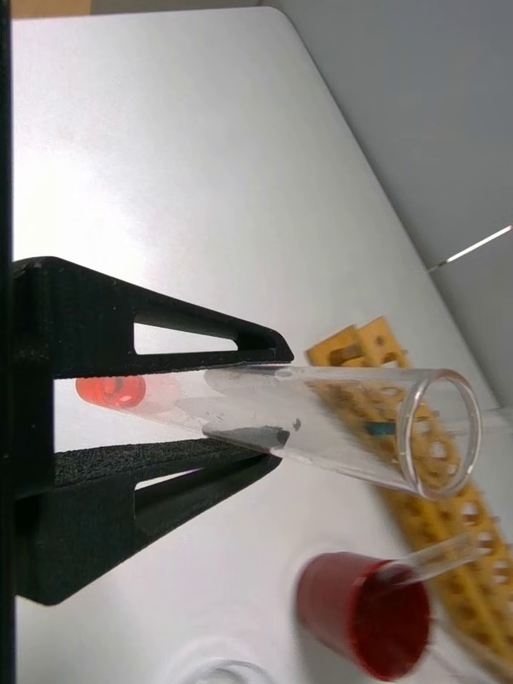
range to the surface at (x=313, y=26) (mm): 575
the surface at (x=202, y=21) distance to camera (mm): 540
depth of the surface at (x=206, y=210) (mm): 470
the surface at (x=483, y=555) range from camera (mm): 390
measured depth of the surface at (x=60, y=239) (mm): 396
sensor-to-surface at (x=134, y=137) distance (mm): 457
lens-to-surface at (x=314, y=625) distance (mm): 363
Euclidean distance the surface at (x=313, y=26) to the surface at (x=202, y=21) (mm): 138
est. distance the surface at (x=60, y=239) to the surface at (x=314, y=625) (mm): 386
